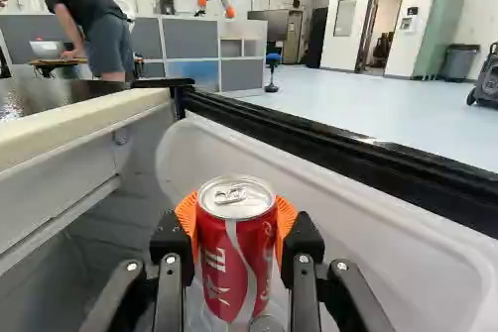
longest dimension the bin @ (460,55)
Approx. 2.7 ft
